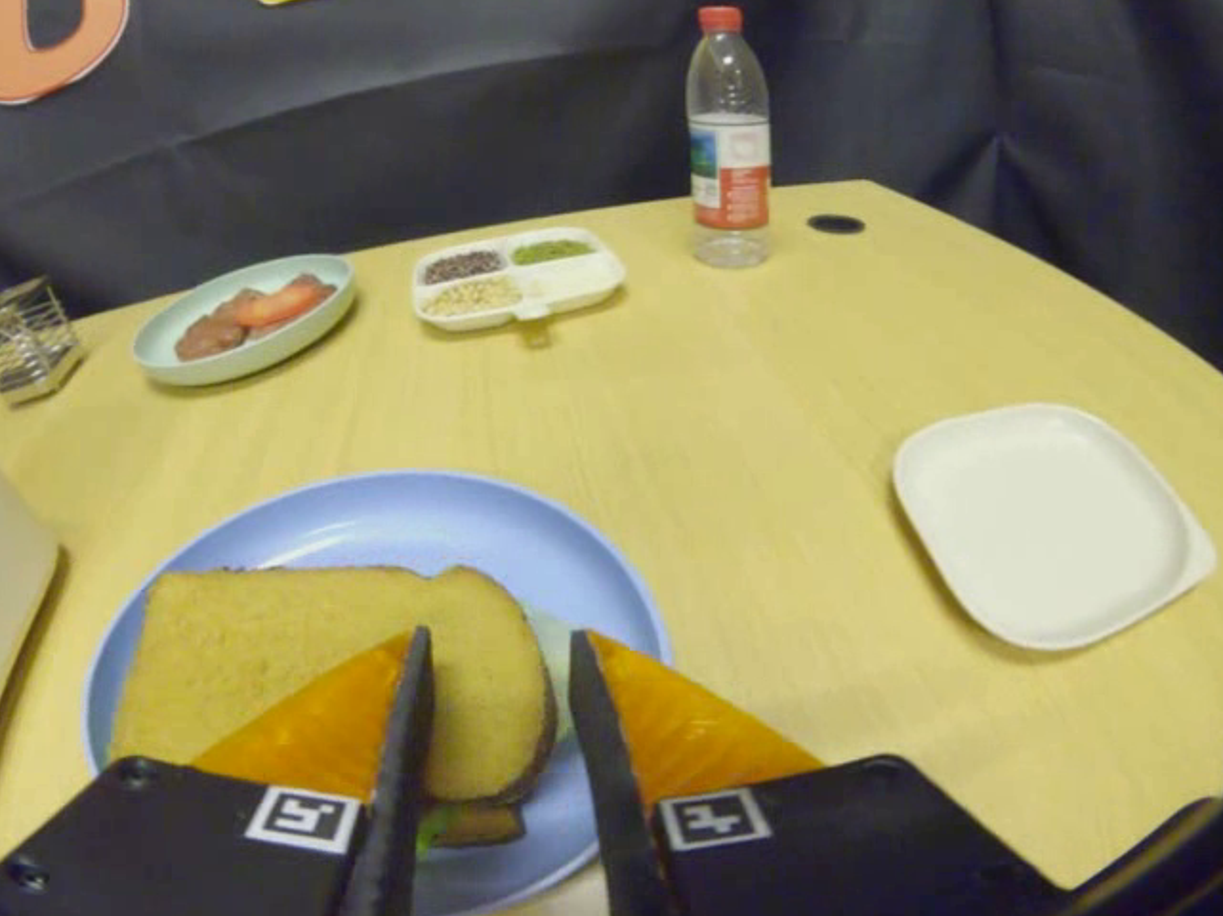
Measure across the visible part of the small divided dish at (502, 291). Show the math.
True size ≈ 16.7 cm
Edge pixels: (413, 296), (618, 260)
Apparent size = √((618 − 413)² + (296 − 260)²) = 208 px
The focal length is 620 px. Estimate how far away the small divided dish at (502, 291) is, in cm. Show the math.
Depth = focal length × true size / apparent size = 620 × 16.7 / 208 = 49.8 cm
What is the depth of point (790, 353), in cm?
35.2
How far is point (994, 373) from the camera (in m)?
0.295
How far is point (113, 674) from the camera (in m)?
0.156
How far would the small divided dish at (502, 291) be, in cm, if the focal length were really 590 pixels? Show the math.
Depth = focal length × true size / apparent size = 590 × 16.7 / 208 = 47.4 cm
